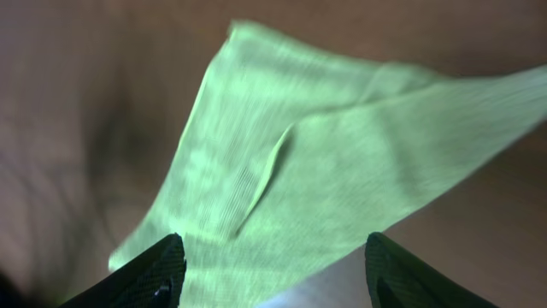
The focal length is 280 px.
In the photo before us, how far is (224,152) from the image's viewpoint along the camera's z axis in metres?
0.262

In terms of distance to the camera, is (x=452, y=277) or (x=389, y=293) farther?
(x=452, y=277)

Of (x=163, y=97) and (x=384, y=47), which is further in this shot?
(x=163, y=97)

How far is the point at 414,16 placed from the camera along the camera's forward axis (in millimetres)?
214

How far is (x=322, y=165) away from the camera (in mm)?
231

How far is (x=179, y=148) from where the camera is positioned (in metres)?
0.280

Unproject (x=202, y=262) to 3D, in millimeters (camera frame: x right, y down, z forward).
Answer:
(-65, 104, 262)

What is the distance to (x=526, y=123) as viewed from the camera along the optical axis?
0.187 m

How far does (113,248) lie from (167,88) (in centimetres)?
18.4

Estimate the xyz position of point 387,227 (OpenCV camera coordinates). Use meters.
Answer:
(0.089, 0.057, 0.211)

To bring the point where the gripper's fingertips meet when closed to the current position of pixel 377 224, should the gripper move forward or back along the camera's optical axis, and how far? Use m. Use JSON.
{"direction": "forward", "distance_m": 0.119}

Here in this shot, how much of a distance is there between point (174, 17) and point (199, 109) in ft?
0.355

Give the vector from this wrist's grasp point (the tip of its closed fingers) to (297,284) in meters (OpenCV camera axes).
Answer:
(0.022, 0.075, 0.136)

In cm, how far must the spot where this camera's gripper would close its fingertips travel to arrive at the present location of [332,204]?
14.1

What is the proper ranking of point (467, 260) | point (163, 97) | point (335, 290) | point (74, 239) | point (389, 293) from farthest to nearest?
point (74, 239) > point (163, 97) > point (335, 290) > point (467, 260) > point (389, 293)

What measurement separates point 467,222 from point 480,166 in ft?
0.133

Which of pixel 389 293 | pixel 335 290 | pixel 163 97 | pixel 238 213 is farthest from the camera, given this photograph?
pixel 163 97

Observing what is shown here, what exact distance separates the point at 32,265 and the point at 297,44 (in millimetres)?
414

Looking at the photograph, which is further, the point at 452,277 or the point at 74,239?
the point at 74,239

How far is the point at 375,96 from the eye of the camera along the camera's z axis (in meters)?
0.220

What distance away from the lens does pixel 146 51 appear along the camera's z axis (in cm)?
30.4

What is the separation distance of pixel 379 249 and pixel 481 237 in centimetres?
15.8

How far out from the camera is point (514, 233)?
185mm

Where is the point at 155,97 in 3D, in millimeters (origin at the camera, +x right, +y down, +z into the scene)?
(-123, -59, 295)

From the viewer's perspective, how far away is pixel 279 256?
0.238 m

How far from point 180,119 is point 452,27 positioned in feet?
0.812

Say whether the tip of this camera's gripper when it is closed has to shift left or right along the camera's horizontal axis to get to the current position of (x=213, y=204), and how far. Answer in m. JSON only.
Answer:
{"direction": "left", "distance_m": 0.055}
